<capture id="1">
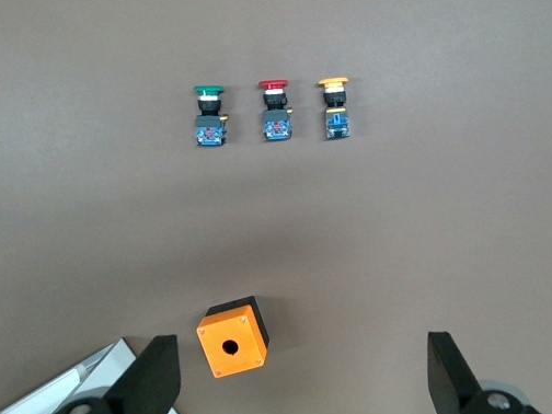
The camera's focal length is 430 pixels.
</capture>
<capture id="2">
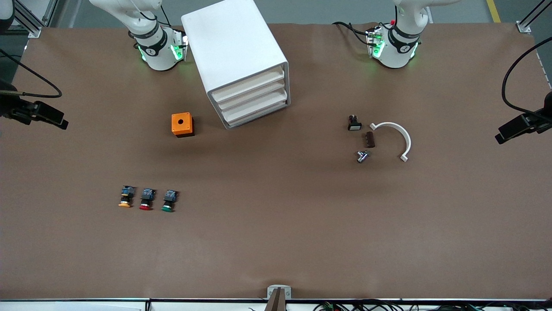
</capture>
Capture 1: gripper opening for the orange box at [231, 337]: 9 cm
